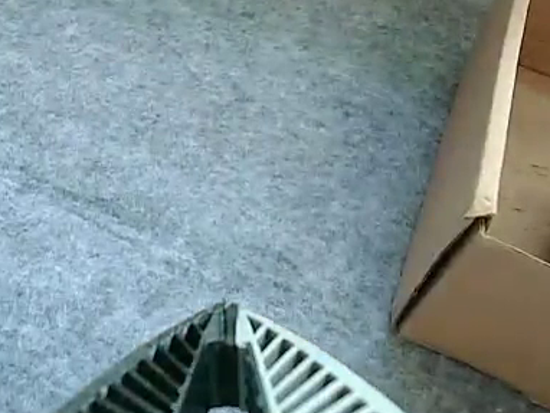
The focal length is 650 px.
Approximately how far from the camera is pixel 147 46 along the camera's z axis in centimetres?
25.4

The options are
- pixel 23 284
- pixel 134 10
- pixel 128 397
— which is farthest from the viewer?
pixel 134 10

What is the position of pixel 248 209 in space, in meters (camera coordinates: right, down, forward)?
(-0.009, 0.001, 0.221)

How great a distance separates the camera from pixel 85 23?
0.25 metres

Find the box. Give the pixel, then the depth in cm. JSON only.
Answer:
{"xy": [478, 138], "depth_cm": 18.9}

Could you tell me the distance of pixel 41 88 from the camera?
22.9 centimetres

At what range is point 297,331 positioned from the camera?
0.654ft

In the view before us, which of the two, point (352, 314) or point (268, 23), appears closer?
point (352, 314)

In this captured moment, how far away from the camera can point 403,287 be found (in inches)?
8.19

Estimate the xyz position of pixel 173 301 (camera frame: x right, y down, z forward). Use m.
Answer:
(-0.030, 0.029, 0.194)

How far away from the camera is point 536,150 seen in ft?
0.94

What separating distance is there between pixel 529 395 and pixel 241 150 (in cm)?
12.3

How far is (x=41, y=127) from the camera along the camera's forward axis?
0.22 m

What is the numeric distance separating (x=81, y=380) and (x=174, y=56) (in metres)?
0.13

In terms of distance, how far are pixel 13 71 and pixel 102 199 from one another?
6.3cm

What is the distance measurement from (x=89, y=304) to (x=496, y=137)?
12.3 cm

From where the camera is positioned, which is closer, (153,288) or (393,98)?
(153,288)

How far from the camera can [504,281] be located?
0.17 metres
